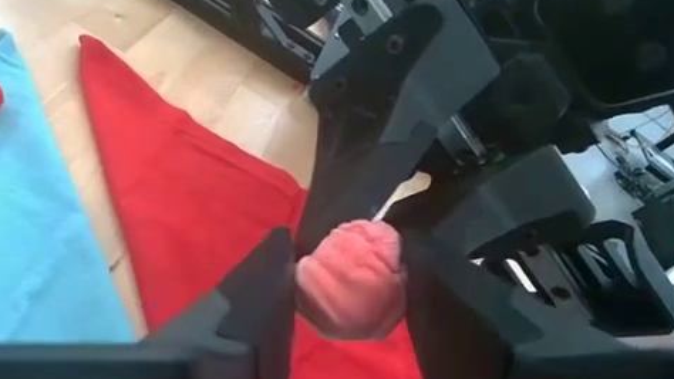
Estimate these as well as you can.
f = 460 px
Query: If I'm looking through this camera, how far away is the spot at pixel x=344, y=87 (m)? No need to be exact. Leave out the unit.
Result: 0.16
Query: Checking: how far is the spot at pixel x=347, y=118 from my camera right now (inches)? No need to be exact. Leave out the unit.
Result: 6
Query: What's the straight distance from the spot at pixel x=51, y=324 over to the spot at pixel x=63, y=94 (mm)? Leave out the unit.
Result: 163
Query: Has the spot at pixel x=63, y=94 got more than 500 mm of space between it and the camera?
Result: nope
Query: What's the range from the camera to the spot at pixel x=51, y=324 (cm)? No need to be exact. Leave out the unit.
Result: 22
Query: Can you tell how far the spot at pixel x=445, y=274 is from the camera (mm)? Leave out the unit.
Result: 81
